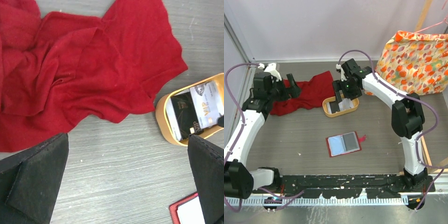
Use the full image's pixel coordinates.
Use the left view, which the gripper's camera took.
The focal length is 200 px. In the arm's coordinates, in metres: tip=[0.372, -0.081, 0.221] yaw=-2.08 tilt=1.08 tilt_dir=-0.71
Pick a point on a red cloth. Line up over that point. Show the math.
Red cloth: pixel (50, 70)
Going straight down, the gripper lands at: (87, 143)
Error right in the picture ≈ -0.065 m
Error up in the picture ≈ 0.108 m
Picture right, in the arm's axes = (cos(yaw), sin(yaw)) = (cos(-2.08), sin(-2.08)) = (-0.487, -0.873)
Picture up, in the arm's axes = (-sin(yaw), cos(yaw)) = (0.873, -0.487)
Move = error right * picture right + error up * picture up = -0.065 * (-0.487, -0.873) + 0.108 * (0.873, -0.487) = (0.126, 0.004) m
Goal = tip + move = (0.372, -0.081) + (0.126, 0.004) = (0.498, -0.077) m
Distance to move = sqrt(0.126^2 + 0.004^2) = 0.126 m
Lined up to begin with (within 0.02 m)? 0.126 >= 0.02, so no
